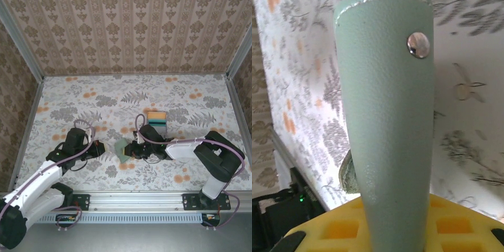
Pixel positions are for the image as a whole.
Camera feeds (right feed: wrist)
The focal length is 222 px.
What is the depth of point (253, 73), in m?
0.522
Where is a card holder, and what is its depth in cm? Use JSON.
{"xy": [385, 116], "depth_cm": 5.3}
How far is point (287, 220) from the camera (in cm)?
31.9
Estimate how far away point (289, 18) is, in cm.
28.1
